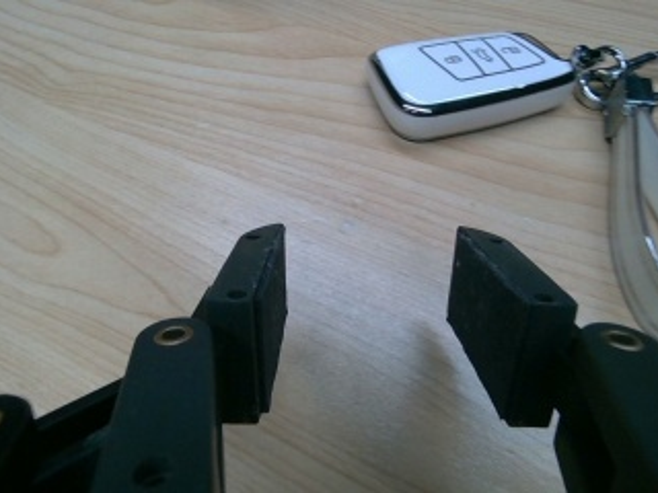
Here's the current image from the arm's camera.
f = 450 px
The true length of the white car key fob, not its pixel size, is 6.7 cm.
